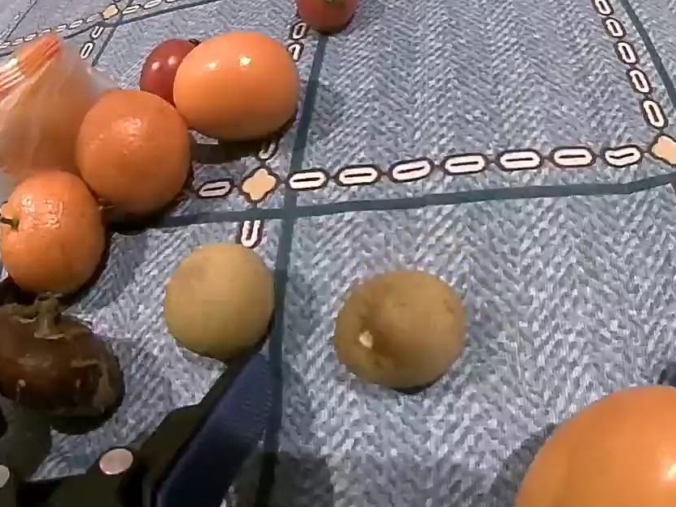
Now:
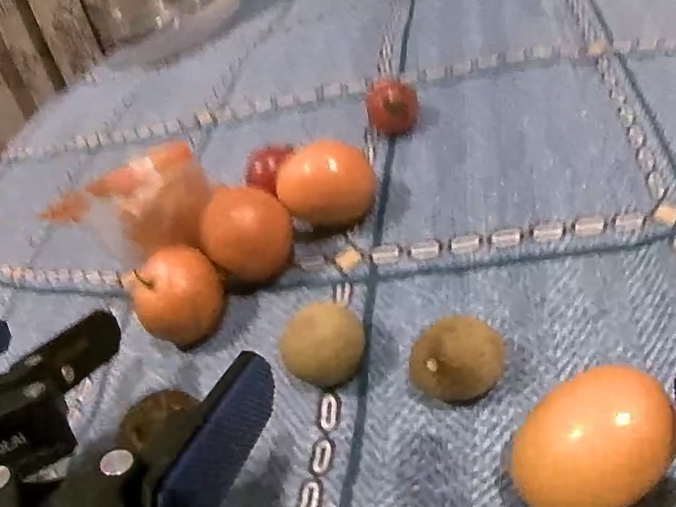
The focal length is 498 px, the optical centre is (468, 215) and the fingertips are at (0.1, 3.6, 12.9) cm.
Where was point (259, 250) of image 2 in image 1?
[148, 172]
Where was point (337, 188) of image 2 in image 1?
[249, 91]
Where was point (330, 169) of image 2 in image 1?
[241, 66]
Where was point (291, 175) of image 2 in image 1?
[192, 75]
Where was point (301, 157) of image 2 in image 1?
[207, 51]
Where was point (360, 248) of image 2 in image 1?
[275, 171]
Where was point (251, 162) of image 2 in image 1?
[150, 59]
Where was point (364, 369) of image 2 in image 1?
[275, 338]
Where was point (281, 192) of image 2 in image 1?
[179, 97]
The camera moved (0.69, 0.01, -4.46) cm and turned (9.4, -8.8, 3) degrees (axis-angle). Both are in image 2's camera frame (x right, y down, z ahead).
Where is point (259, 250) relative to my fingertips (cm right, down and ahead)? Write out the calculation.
Match in image 1: (148, 172)
Lens distortion: too large to triangulate
Estimated depth ≈ 17.9 cm
Right of the camera ≈ -8.0 cm
Down from the camera ≈ 1.3 cm
Offset = (right, down, depth) − fingertips = (-8.0, 1.3, 17.9) − (0.1, 3.6, 12.9) = (-8.1, -2.3, 5.0) cm
Is that point where the fingertips would close? no
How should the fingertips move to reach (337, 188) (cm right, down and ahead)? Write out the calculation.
Match in image 1: (249, 91)
Lens distortion: too large to triangulate
Estimated depth ≈ 19.1 cm
Right of the camera = (x − centre x) × depth / focal length = (337 − 468) × 19.1 / 498 = -5.0 cm
Down from the camera = (y − centre y) × depth / focal length = (188 − 215) × 19.1 / 498 = -1.0 cm
Offset = (right, down, depth) − fingertips = (-5.0, -1.0, 19.1) − (0.1, 3.6, 12.9) = (-5.1, -4.6, 6.2) cm
Is that point where the fingertips would close? no
